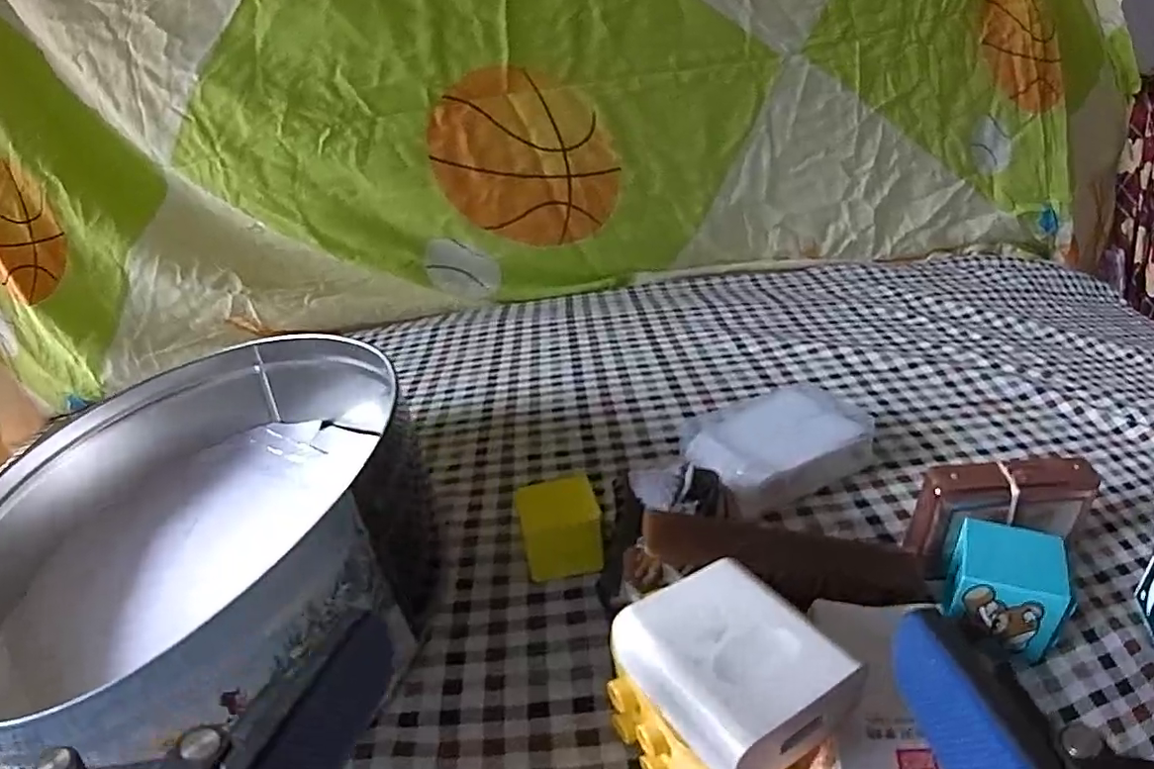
Question: What's the 3D distance the yellow cube at (560, 517) to the basketball-print sheet at (225, 52)? In inches, please. Roughly is fine.
Answer: approximately 18 inches

Question: Looking at this photo, is the basketball-print sheet at (225, 52) or the yellow cube at (560, 517) farther from where the picture was taken?
Answer: the basketball-print sheet

Question: will need to grip the yellow cube at (560, 517), how wide is it
In inches, please. Roughly is fine.
Answer: approximately 1 inch

